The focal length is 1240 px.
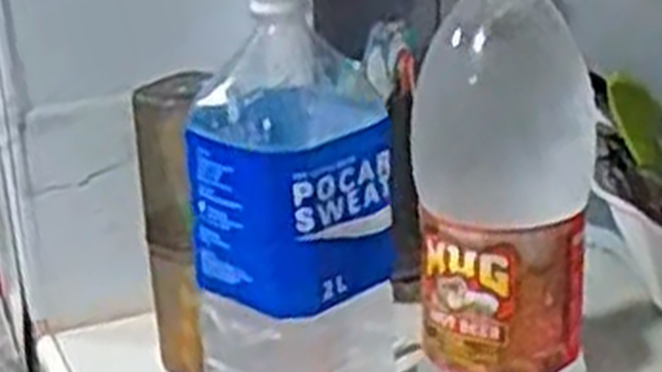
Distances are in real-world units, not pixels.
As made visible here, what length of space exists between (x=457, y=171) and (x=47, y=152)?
412 millimetres

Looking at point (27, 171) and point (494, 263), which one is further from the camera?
point (27, 171)

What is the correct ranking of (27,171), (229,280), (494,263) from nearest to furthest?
(494,263) < (229,280) < (27,171)

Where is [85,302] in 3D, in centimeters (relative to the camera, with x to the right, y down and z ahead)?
(-19.2, 9.1, 96.7)

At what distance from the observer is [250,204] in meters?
0.643

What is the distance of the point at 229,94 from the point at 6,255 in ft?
1.458

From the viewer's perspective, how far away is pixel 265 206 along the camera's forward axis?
63.3 centimetres

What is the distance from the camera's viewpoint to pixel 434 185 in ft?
2.044

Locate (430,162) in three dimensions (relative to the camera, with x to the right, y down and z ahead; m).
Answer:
(0.050, -0.012, 0.625)

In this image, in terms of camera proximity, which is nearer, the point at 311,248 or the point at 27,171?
the point at 311,248

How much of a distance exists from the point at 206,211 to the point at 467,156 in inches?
5.86

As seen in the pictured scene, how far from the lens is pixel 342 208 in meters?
0.651

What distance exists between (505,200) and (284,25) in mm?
154

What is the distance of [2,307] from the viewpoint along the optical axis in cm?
105.4

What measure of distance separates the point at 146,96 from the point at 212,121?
0.547ft

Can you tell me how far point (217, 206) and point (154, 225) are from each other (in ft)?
0.817

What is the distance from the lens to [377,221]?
67.4 cm

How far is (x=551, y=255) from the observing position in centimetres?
60.8

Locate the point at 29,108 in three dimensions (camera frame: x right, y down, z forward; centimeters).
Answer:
(-21.8, -5.6, 89.7)

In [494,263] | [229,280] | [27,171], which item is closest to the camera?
[494,263]

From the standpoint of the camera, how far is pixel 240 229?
2.150 feet

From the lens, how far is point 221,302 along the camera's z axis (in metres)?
0.689

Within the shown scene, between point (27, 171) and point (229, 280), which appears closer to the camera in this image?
point (229, 280)
